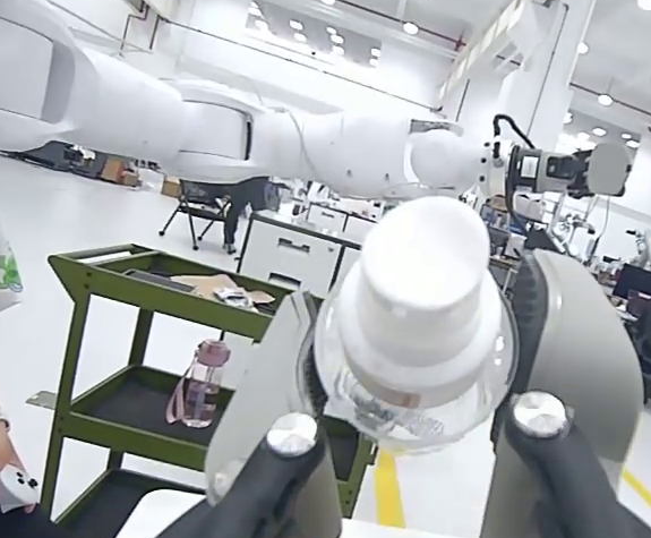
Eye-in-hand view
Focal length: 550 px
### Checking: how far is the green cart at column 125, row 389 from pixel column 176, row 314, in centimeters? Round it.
approximately 44 centimeters

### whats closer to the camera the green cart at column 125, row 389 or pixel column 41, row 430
the green cart at column 125, row 389

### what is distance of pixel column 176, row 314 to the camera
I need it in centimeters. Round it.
approximately 114 centimeters

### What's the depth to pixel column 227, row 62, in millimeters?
approximately 6930 millimeters

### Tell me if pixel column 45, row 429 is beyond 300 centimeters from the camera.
no

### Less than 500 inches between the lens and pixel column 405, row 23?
yes

